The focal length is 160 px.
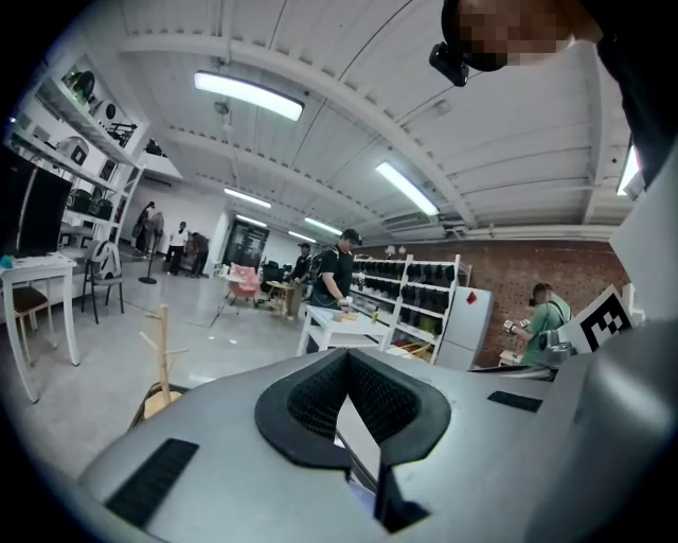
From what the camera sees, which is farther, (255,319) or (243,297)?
(243,297)

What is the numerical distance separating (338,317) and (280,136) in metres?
2.581

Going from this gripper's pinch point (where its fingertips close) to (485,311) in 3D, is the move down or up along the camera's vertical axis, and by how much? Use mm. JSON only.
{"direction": "down", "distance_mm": 492}

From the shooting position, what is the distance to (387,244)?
14.559 feet

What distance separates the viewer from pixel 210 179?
3266 millimetres

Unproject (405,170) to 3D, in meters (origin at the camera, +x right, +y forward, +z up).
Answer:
(0.879, 2.025, 1.458)

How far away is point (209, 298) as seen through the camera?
2.771m

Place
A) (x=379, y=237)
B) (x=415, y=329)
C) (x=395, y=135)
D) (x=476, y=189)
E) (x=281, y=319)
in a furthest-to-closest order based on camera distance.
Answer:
(x=379, y=237) > (x=281, y=319) > (x=415, y=329) > (x=476, y=189) > (x=395, y=135)

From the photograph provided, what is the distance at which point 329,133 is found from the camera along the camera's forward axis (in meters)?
1.696

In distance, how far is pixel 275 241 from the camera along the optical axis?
5.293 metres

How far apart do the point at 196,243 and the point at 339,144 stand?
492.2cm

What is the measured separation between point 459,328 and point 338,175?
313.2cm

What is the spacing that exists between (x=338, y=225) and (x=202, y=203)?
444.7 centimetres

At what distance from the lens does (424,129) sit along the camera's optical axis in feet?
4.193

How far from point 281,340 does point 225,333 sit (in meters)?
0.826

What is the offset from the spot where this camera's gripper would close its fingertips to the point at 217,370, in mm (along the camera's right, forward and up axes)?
(-1210, 1027, -897)

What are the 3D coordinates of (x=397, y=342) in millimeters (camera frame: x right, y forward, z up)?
(1053, 2933, -1416)

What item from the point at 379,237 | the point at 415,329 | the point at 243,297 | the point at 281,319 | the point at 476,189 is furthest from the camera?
the point at 379,237

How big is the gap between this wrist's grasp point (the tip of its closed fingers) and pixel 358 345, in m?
1.557

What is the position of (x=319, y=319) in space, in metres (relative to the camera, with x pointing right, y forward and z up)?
(-0.228, 1.407, -0.447)

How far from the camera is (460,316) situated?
198.2cm

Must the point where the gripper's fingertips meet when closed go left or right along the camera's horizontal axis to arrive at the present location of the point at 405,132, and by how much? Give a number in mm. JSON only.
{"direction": "right", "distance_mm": 653}

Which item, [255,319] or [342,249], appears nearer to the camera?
[342,249]

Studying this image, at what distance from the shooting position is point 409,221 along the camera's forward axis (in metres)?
3.051

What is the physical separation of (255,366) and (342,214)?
393.7 cm

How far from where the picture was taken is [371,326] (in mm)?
1612
